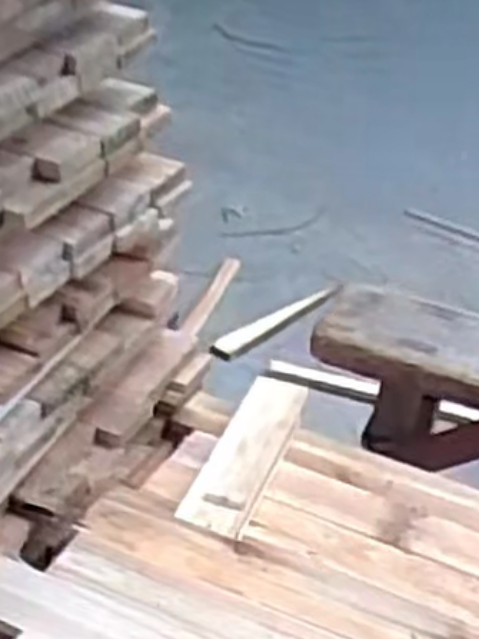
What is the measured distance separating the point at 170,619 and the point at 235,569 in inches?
2.63

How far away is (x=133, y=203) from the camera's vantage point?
0.86 meters

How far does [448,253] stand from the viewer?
2.26 metres

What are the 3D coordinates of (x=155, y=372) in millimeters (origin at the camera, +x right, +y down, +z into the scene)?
(-78, 49, 973)

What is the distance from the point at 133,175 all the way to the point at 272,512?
30.6 centimetres

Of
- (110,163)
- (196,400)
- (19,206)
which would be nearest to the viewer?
(19,206)

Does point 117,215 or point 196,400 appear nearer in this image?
point 117,215

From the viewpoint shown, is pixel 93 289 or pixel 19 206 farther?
pixel 93 289

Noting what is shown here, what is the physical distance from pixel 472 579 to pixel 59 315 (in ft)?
1.30

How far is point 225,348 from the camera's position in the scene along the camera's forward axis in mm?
1925

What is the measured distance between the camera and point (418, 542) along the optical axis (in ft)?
2.87

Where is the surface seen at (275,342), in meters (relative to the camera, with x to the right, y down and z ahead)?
(0.066, 0.043, 1.945)

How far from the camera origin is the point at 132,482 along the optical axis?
3.177ft

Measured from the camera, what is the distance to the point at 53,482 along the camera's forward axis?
83.9cm

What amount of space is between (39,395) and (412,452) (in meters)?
0.55

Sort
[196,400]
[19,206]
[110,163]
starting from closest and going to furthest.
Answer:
[19,206]
[110,163]
[196,400]

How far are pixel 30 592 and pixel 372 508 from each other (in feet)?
1.02

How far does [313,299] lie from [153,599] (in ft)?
4.40

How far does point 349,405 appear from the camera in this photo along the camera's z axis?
186.1 cm

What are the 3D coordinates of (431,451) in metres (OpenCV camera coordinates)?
(0.225, 0.154, 1.226)

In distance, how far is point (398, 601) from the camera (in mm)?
789

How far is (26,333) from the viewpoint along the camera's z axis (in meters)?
0.82
